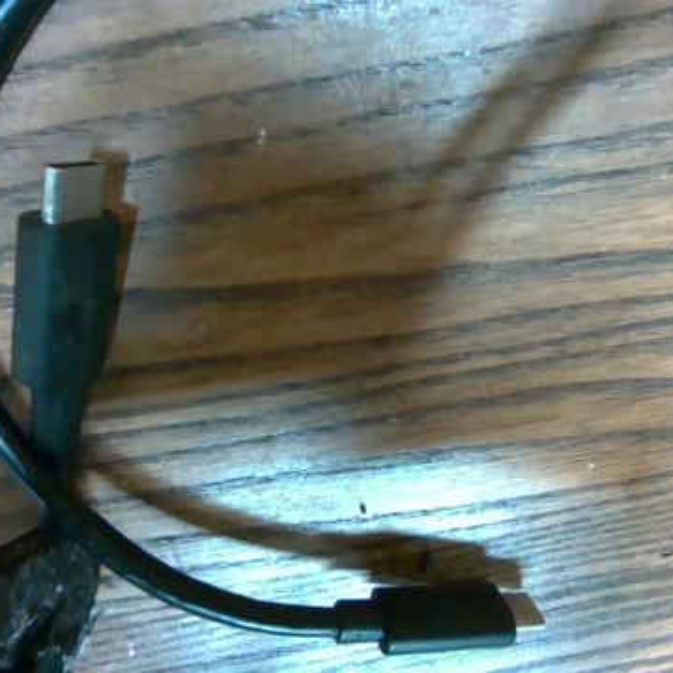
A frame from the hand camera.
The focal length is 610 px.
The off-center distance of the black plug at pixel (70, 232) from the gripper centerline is 41 mm left.
